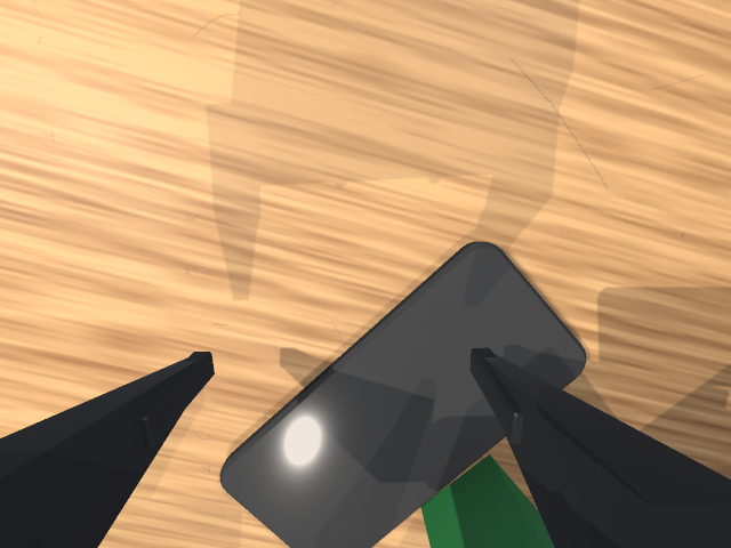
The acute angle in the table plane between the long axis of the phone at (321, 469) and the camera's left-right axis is 42 degrees.
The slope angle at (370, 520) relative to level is 0 degrees.
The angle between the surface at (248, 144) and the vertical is 90 degrees.
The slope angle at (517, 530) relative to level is 90 degrees.
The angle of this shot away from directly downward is 9 degrees.
